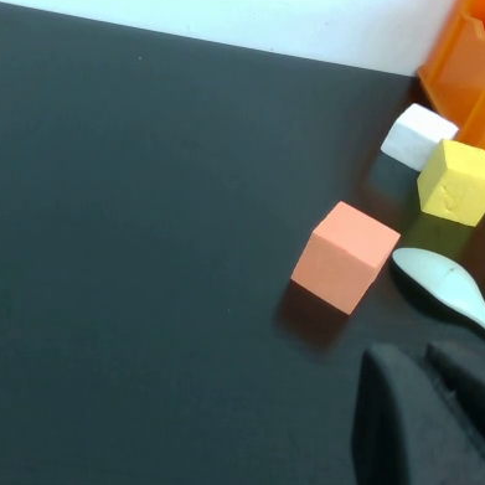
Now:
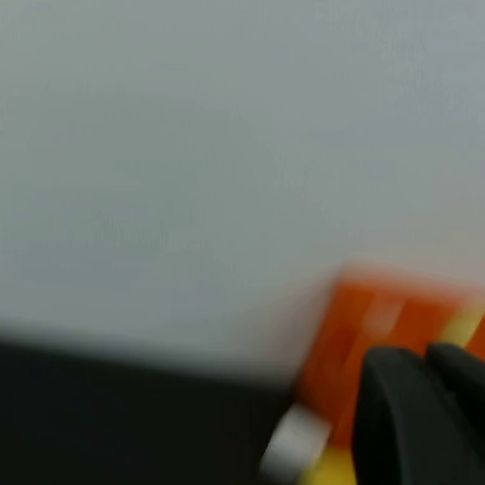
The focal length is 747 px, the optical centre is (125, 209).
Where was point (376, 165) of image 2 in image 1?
out of view
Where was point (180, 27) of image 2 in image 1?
out of view
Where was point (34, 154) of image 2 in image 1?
out of view
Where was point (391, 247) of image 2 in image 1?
out of view
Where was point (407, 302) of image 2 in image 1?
out of view
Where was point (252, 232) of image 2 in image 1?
out of view
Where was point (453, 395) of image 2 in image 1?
on the gripper
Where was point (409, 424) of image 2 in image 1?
on the gripper
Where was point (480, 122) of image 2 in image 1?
out of view
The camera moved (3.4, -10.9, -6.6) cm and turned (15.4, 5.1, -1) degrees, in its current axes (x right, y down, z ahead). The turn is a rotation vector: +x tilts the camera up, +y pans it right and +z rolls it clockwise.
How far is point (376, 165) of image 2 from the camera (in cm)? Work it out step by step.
Same point in image 1: out of view, so can't triangulate
Depth by eye ≈ 61.0 cm
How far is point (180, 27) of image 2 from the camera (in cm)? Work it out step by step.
Same point in image 1: out of view, so can't triangulate
Depth by eye ≈ 54.8 cm
